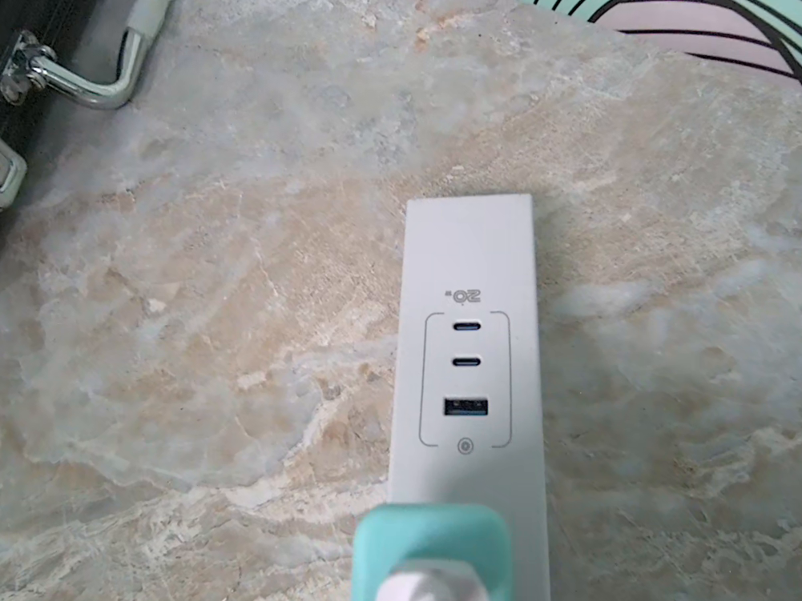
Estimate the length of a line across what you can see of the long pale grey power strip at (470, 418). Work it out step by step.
Actual size ≈ 4.2 cm
Edges: (392, 422), (542, 416)
Size in the image = √((542 - 392)² + (422 - 416)²) = 150 px
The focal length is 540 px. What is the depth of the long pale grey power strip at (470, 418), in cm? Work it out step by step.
Depth = focal length × actual size / size in the image = 540 × 4.2 / 150 = 15.1 cm
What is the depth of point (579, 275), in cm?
20.3
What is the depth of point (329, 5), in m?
0.278
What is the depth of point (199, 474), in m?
0.187
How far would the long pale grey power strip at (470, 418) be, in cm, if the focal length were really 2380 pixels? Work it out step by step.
Depth = focal length × actual size / size in the image = 2380 × 4.2 / 150 = 66.6 cm
